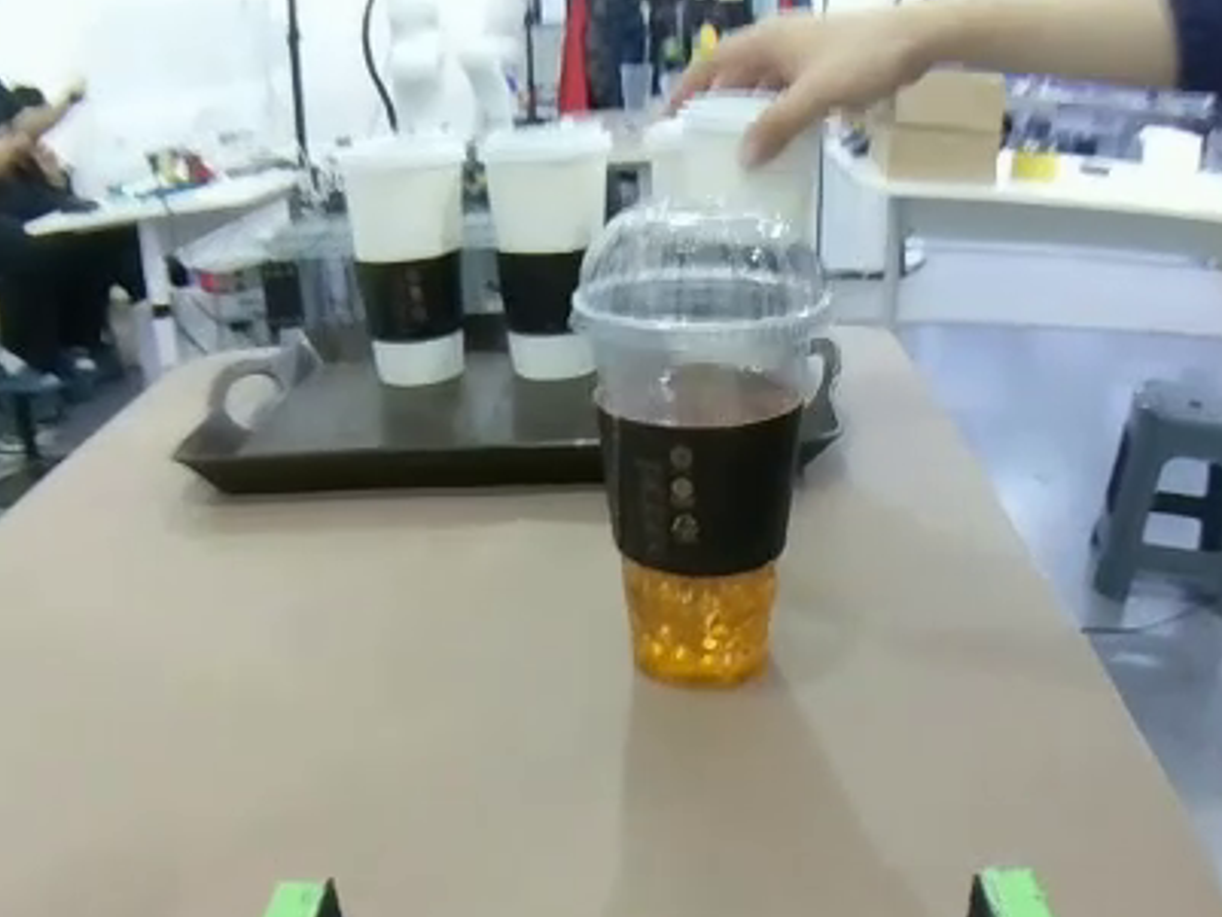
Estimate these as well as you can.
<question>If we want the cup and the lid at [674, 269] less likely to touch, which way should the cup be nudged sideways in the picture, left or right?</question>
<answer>left</answer>
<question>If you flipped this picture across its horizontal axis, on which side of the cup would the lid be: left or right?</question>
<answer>right</answer>
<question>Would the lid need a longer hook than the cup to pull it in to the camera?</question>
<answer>no</answer>
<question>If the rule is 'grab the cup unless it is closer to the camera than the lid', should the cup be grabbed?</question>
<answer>yes</answer>
